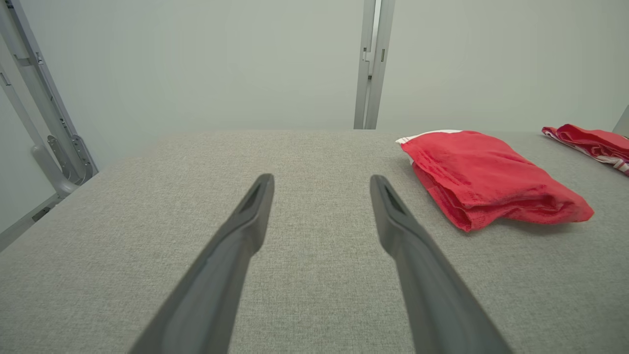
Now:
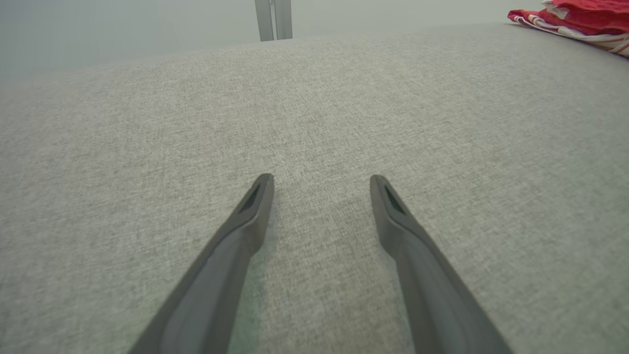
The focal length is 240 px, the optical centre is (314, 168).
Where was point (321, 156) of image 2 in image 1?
hidden
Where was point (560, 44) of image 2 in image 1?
[572, 155]
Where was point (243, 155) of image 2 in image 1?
[351, 183]
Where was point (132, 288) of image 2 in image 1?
[316, 211]
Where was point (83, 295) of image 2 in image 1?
[302, 210]
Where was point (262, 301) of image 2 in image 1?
[356, 223]
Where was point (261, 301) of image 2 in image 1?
[355, 223]
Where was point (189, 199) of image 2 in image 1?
[332, 192]
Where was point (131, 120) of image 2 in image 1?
[305, 161]
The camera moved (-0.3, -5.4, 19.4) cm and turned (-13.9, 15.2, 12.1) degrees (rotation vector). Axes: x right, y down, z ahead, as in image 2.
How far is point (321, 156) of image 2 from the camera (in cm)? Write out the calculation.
Same point in image 1: hidden, so can't triangulate
Estimated depth ≈ 12.8 cm
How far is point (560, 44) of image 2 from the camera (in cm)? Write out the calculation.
Same point in image 1: (572, 155)
Lens distortion: too large to triangulate
Estimated depth ≈ 29.2 cm
